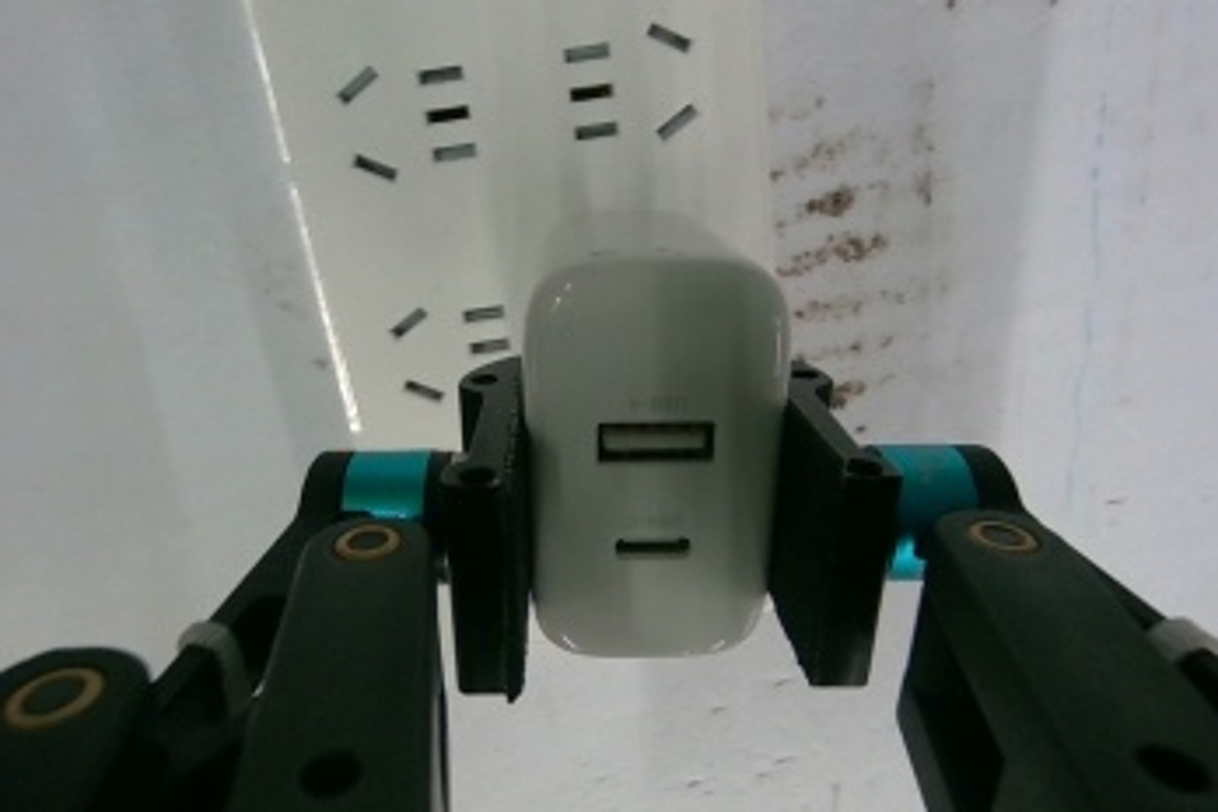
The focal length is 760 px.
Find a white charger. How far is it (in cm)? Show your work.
Pixel: (659, 330)
Endpoints: (530, 435), (778, 435)
Span in pixels = 778 - 530 = 248 px
Real span ≈ 3.1 cm
Depth = focal length × real span / span in pixels = 760 × 3.1 / 248 = 9.5 cm
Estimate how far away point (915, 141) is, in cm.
16.4
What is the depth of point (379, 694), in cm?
5.5
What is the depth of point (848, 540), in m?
0.082
